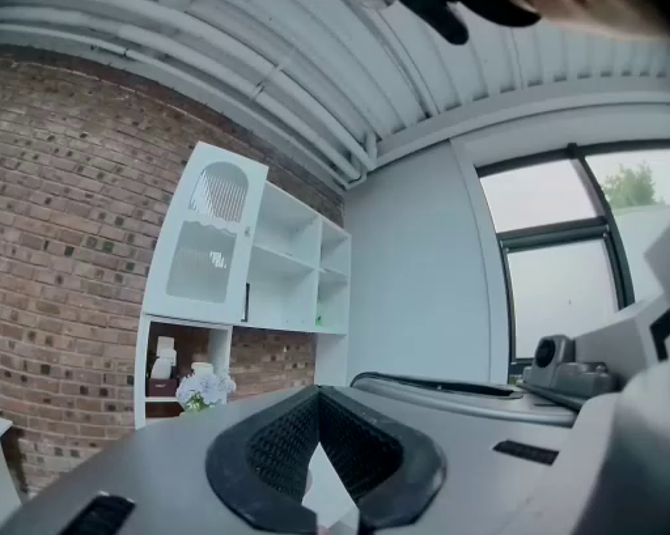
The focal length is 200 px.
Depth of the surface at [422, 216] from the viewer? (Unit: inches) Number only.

53.0

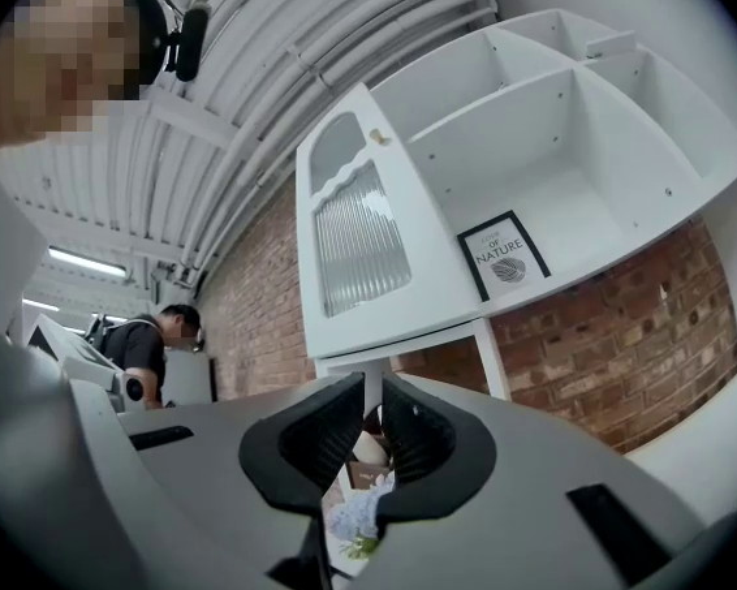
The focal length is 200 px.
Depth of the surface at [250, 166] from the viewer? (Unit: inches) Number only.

40.3

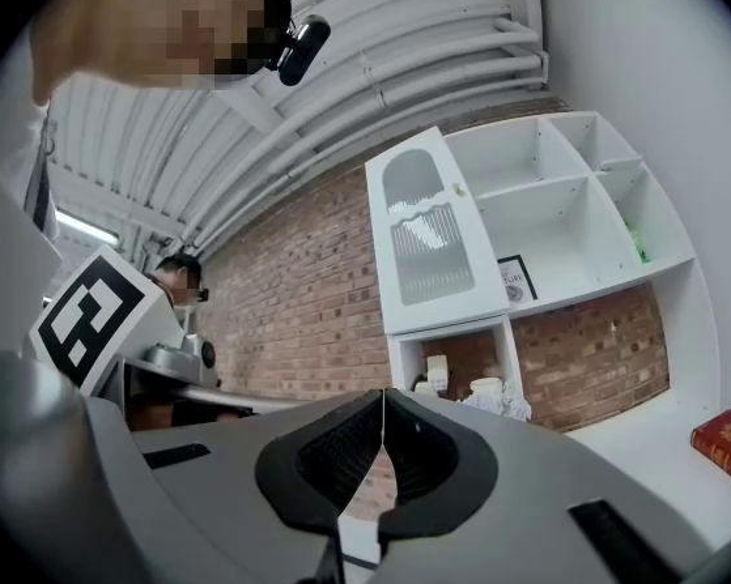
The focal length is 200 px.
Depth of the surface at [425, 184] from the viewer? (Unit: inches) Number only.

20.8

